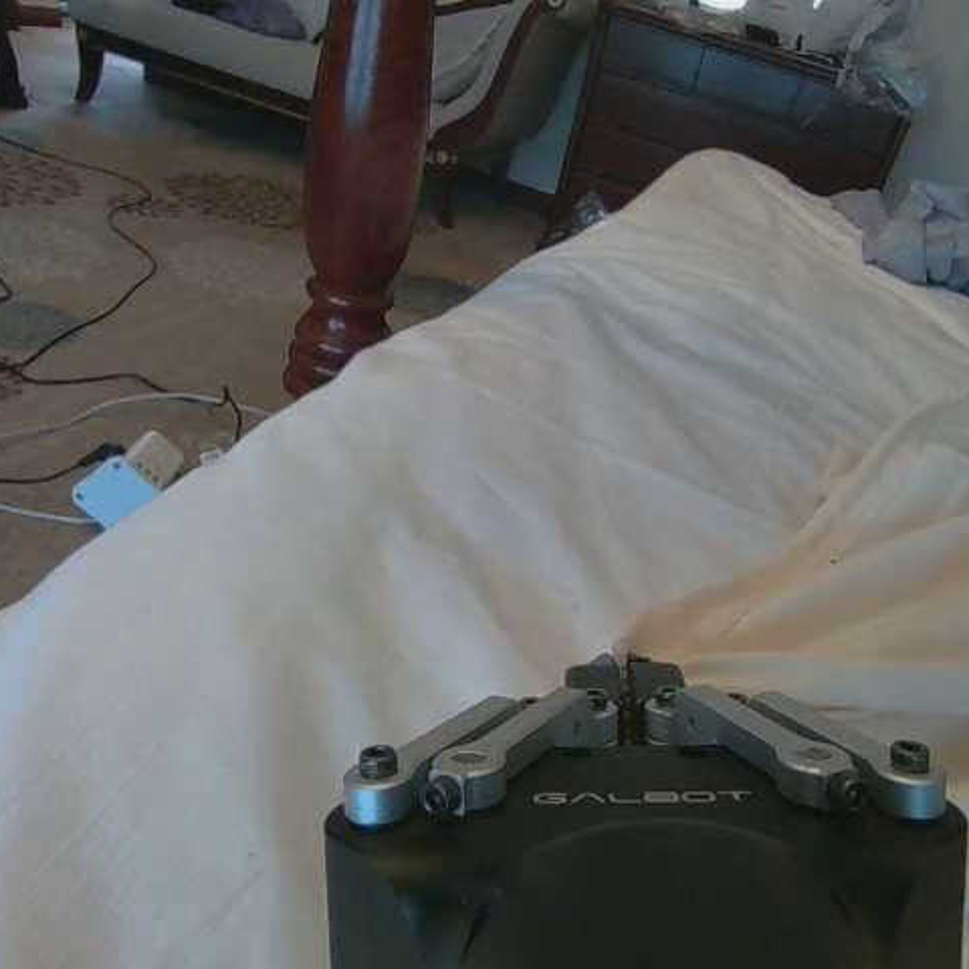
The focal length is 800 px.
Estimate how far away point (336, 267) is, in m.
0.683
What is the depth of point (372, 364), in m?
0.387
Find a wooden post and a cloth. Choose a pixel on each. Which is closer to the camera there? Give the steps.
Wooden post: at (366, 140), depth ≈ 62.4 cm
Cloth: at (949, 237), depth ≈ 103.4 cm
Compare the depths: 62.4 < 103.4
Closer: wooden post
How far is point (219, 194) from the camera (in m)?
2.586
